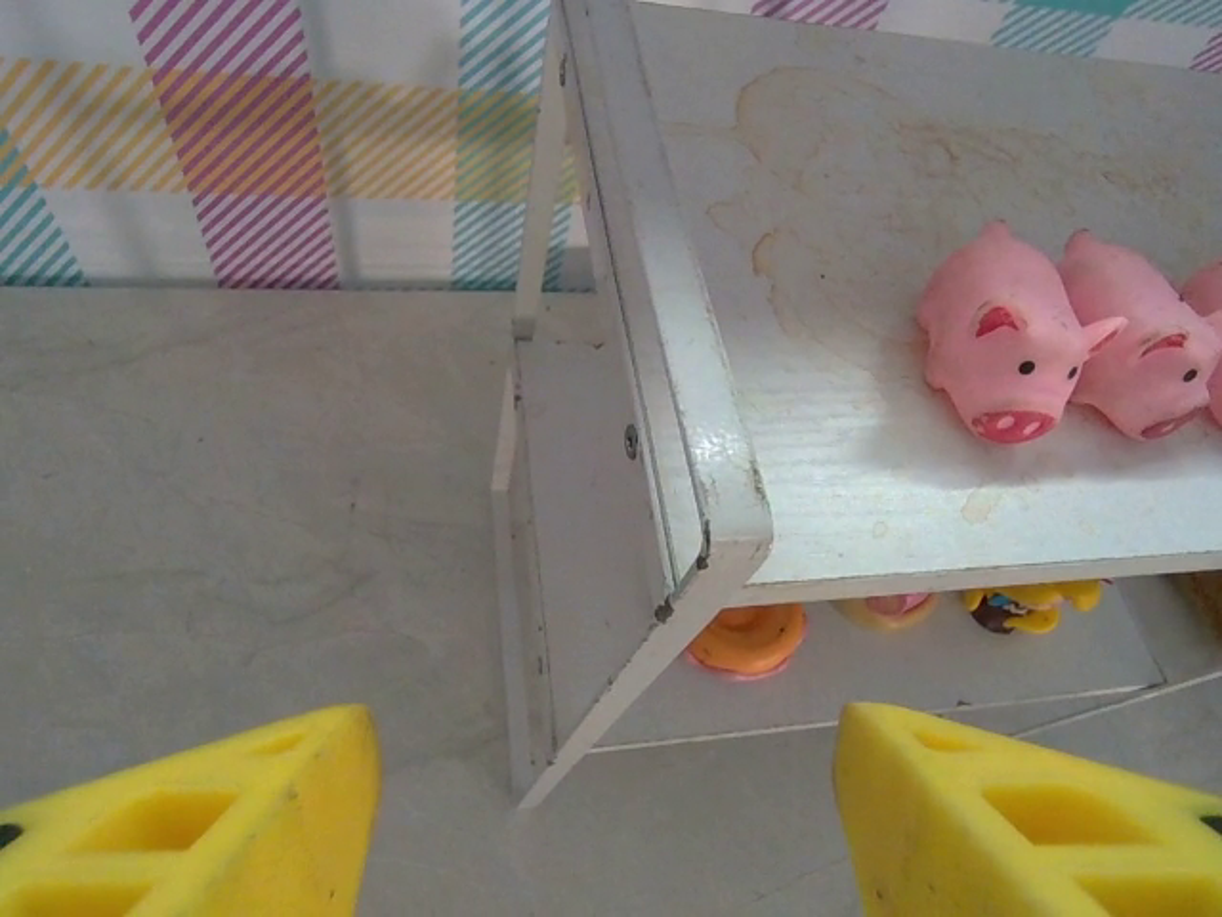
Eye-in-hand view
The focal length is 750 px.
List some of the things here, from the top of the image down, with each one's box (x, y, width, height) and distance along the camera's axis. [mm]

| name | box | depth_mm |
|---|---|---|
| white wooden shelf | [495, 0, 727, 804] | 130 |
| pink pig toy | [918, 222, 207, 223] | 153 |
| pink pig toy | [1060, 229, 162, 210] | 162 |
| pink pig toy | [1182, 262, 40, 162] | 190 |
| yellow toy figure | [962, 581, 142, 53] | 325 |
| orange donut toy | [687, 604, 119, 76] | 299 |

